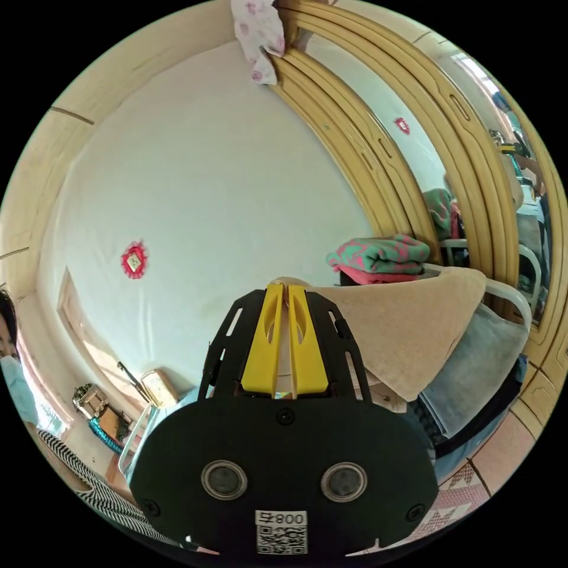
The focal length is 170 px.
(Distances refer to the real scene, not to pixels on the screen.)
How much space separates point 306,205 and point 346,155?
30.1 cm

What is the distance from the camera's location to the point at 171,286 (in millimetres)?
808

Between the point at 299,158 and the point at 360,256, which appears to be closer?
the point at 360,256

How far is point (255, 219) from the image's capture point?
75.0 cm

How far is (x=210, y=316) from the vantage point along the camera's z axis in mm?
878

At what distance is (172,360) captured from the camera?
0.945 metres

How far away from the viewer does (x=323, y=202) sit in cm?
74.5

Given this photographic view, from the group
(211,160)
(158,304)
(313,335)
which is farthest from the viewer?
(158,304)

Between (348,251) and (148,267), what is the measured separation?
40.91 inches

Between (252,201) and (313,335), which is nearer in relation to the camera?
(313,335)

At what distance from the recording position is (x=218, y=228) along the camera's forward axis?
29.39 inches

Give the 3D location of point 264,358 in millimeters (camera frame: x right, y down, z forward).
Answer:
(-10, 31, 69)

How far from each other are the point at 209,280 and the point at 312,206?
0.646 meters

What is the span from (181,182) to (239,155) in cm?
33.0

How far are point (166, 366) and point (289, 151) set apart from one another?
1.573 m

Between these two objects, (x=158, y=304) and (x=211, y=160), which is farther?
(x=158, y=304)

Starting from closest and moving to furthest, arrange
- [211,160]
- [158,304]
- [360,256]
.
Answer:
[360,256] < [211,160] < [158,304]

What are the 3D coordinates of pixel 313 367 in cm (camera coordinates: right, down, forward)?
(1.1, 3.4, 6.6)

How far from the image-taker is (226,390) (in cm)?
5.6

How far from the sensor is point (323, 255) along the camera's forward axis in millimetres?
824

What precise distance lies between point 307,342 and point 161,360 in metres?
1.356

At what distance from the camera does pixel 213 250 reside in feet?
2.542

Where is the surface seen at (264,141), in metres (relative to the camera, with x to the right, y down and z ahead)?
(-0.110, -0.733, 0.632)
